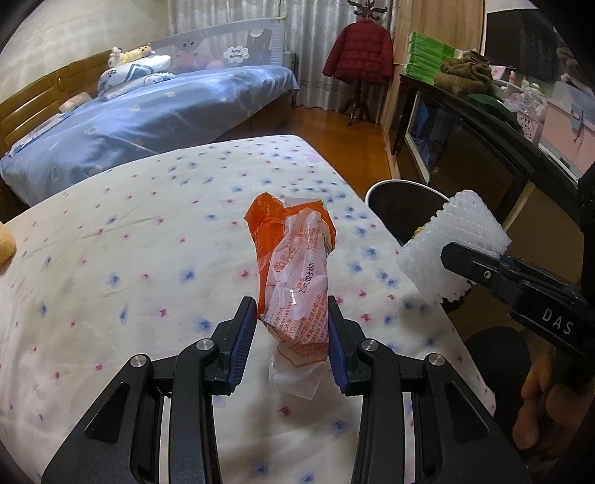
A string stretched from pixel <126, 316> to the bin at <391, 186> would measure 38.7 centimeters.
A string stretched from pixel <170, 225> to pixel <157, 85> would measure 146.7 centimeters.
A string stretched from pixel <99, 256> to pixel <316, 76> would measure 257.8 centimeters.
A string stretched from pixel <231, 113> to pixel <332, 97> would measure 180.5 centimeters.
Relative to the camera, pixel <99, 256> sits at a depth of 18.5 centimeters.
Seen from the camera, the bin at <391, 186> lies at a depth of 33.8 centimeters.
Pixel <126, 316> has a depth from the camera of 14.8 centimeters.
